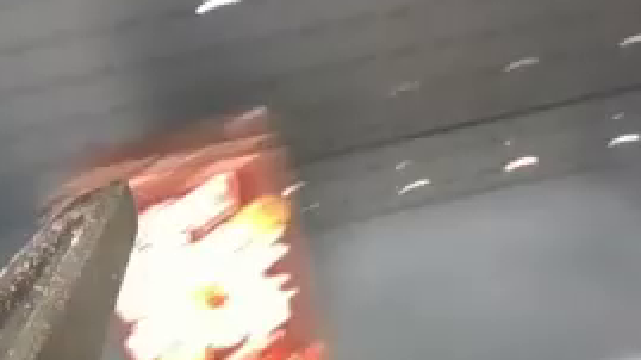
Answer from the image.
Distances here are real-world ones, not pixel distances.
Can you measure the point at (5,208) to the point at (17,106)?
0.065 m

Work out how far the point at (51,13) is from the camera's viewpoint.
0.401 m

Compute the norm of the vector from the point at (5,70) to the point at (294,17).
0.149 m

